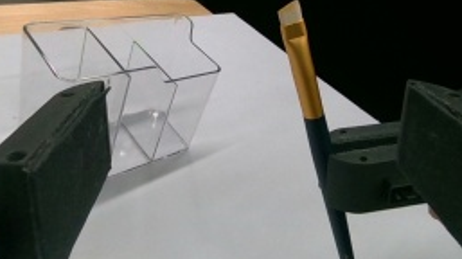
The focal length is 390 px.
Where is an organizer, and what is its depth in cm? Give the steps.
Position in the image: (139, 53)
Edge pixels: (116, 19), (124, 170)
Apparent size = sqrt((124 - 116)^2 + (170 - 19)^2) = 151 px
Actual size ≈ 11.2 cm
Distance from the camera = focal length * actual size / apparent size = 390 * 11.2 / 151 = 28.9 cm
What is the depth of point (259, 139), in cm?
38.2
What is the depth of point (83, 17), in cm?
50.5
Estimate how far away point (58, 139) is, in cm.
6.9
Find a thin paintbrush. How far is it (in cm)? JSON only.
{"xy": [288, 13], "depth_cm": 12.8}
